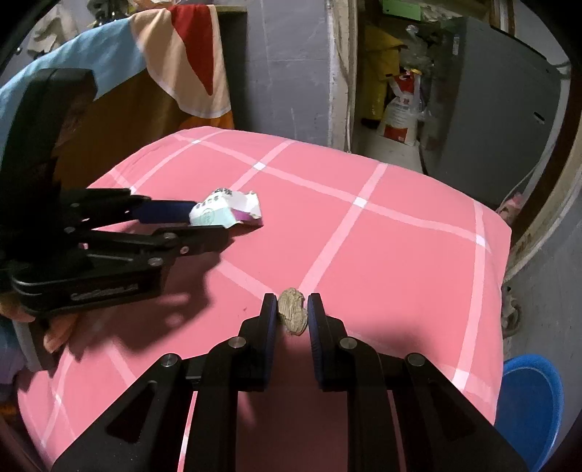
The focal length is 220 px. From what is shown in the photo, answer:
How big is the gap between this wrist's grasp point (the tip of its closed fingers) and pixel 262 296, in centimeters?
1.7

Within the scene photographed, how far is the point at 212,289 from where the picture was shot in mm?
134

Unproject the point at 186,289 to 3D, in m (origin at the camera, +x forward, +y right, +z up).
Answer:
(0.135, -0.068, -0.032)

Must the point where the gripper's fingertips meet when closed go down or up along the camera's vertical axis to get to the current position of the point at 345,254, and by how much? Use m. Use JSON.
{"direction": "up", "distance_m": 0.028}

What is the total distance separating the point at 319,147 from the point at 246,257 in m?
0.152

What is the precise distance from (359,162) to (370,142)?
118.4 centimetres

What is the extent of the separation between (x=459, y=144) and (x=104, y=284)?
99.8 centimetres

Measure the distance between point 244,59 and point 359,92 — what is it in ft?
3.261

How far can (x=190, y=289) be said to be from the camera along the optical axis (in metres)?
0.135

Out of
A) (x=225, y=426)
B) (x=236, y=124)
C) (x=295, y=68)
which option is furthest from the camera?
(x=236, y=124)

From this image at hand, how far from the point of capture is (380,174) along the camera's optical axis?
0.194 metres

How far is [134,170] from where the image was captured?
215mm

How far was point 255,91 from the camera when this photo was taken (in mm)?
507

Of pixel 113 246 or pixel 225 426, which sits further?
pixel 113 246

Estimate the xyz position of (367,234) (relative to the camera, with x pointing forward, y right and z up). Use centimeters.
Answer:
(15.2, 5.5, 0.5)

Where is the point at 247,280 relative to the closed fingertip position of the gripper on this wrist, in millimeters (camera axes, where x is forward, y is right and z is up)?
(8, -27, 12)

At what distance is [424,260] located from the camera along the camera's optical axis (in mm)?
127

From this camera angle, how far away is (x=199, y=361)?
68 mm

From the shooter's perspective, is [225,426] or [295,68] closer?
[225,426]

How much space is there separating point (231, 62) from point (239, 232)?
1.882 ft

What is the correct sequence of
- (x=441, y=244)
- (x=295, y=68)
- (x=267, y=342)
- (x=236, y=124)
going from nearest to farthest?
(x=267, y=342) < (x=441, y=244) < (x=295, y=68) < (x=236, y=124)

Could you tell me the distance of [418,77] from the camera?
88.3 centimetres

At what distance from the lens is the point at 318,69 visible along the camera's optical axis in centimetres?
40.6

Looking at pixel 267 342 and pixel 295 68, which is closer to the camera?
pixel 267 342

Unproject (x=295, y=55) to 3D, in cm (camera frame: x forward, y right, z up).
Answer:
(39.1, 1.5, 44.2)

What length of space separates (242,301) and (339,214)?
9.5 centimetres

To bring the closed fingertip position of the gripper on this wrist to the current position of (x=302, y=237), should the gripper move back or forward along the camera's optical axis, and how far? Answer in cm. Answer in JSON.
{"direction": "forward", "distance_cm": 2.7}
